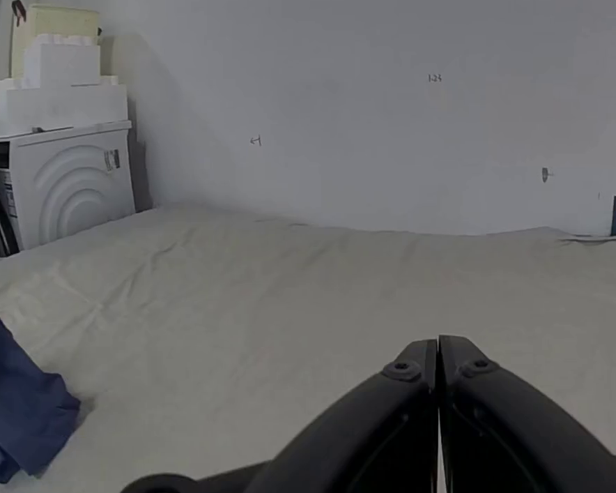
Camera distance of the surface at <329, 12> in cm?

112.6

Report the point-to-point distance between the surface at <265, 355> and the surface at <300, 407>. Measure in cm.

13.6

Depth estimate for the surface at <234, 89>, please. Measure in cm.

138.3

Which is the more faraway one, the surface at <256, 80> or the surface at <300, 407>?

surface at <256, 80>

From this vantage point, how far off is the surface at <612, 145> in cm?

85.9

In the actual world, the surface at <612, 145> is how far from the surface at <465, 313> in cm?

72.4

